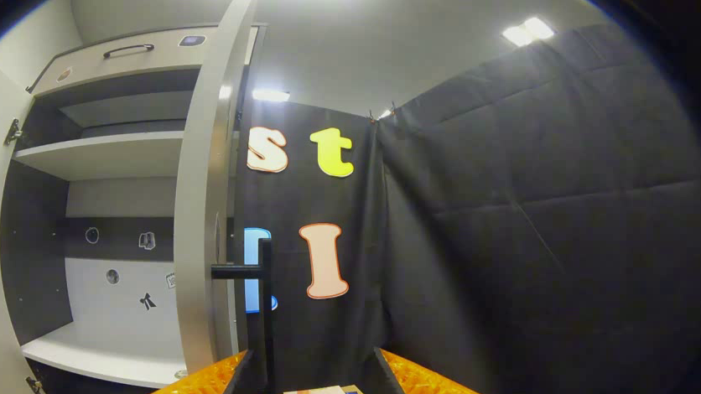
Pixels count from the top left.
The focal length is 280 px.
Find the distance between point (361, 203) and the camera. No need to be exact. Use a full sentence.
=> The z-distance from the camera to point (361, 203) is 1116 mm.
Is the distance from the camera to point (204, 202) smaller than the distance from the camera to point (147, 243)? Yes or no?
=> Yes.
I'd like to know how much farther point (392, 208) is than point (484, 382) from where the camera is. No need to be exact. Use a full sentence.
=> From the camera, point (392, 208) is more distant than point (484, 382) by 542 mm.
What's the distance to point (129, 216) from the camera position? No need to be exact. Use a full sentence.
=> The image puts point (129, 216) at a depth of 461 mm.
Along the viewing direction, how far away is point (362, 329)? No need to be exact. Use a full sentence.
=> Along the camera's viewing axis, point (362, 329) is 930 mm out.
How far is point (204, 202) away from point (361, 203)? No need to be exact. Use a full sentence.
=> In the real scene, point (204, 202) and point (361, 203) are separated by 1009 mm, point to point.
how far apart point (362, 329) and point (392, 208)
No need to be exact. Use a full sentence.
=> A string stretched from point (362, 329) to point (392, 208) would measure 569 mm.
